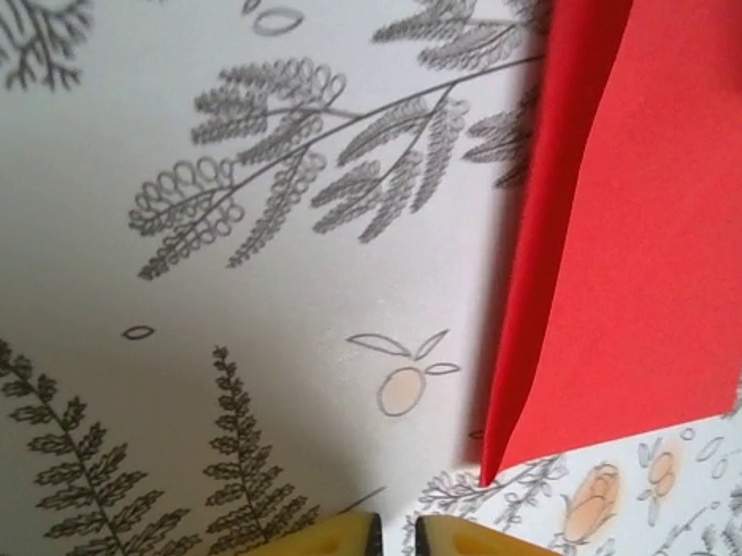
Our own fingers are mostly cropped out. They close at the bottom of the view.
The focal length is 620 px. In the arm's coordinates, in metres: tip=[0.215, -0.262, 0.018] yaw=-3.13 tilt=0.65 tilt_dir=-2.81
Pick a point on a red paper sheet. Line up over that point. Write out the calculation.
Red paper sheet: at (661, 149)
Going straight down, the gripper lands at: (374, 521)
Error right in the image ~ 0.066 m
Error up in the image ~ 0.056 m
Image right, in the arm's axes = (cos(yaw), sin(yaw)) = (cos(-3.13), sin(-3.13)) = (-1.000, -0.012)
Image up, in the arm's axes = (-sin(yaw), cos(yaw)) = (0.012, -1.000)
Move = error right * image right + error up * image up = 0.066 * (-1.000, -0.012) + 0.056 * (0.012, -1.000) = (-0.065, -0.057) m
Target = tip + move = (0.215, -0.262) + (-0.065, -0.057) = (0.150, -0.319) m
Distance to move = sqrt((-0.065)**2 + (-0.057)**2) = 0.086 m
Already lined up (within 0.02 m)? 0.086 >= 0.02, so no
